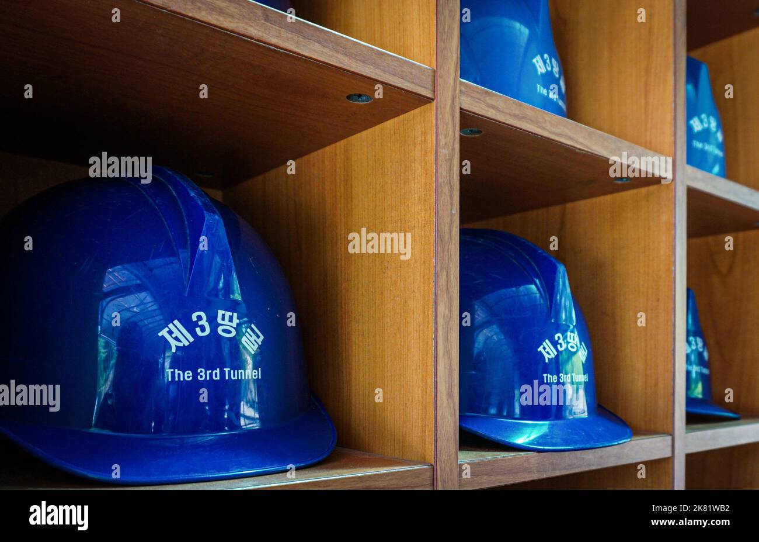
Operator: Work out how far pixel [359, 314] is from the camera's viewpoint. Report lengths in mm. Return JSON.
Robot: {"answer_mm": 737}
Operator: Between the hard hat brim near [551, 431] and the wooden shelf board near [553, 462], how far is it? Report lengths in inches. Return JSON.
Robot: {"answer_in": 1.4}
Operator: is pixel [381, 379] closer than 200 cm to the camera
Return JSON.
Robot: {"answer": true}
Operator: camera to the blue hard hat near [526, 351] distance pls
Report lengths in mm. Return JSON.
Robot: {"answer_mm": 821}
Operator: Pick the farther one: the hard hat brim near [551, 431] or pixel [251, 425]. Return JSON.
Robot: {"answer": "hard hat brim near [551, 431]"}
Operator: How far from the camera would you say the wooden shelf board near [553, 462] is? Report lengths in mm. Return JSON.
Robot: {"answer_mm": 768}
